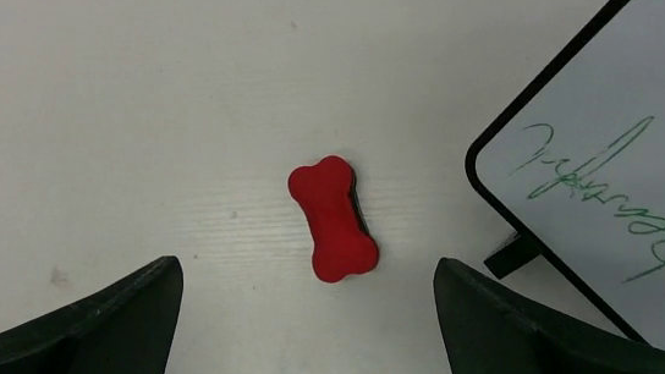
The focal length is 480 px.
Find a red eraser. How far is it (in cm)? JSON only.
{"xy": [323, 186], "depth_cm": 28.0}
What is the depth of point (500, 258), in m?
0.254
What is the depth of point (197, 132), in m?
0.322
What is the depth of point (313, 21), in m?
0.308
